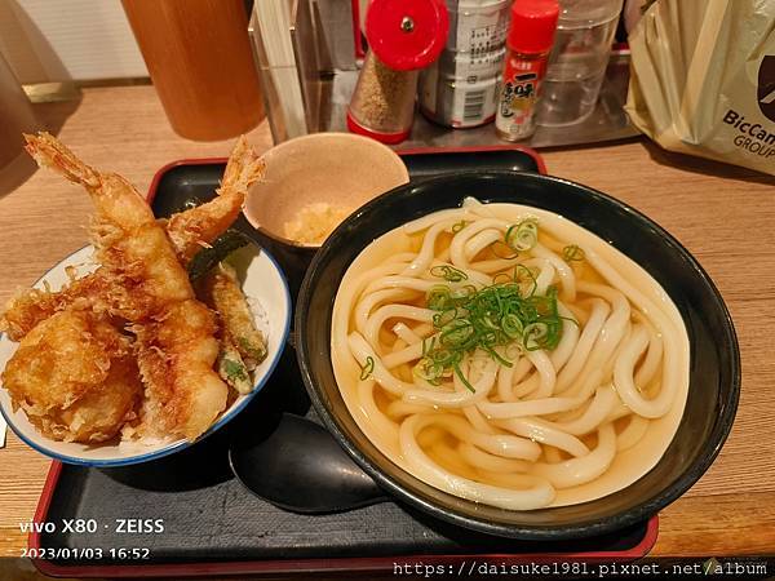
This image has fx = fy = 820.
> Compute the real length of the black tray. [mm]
Roughly 309mm
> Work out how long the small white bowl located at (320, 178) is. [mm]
Roughly 103mm
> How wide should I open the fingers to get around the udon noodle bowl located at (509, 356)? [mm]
Roughly 181mm
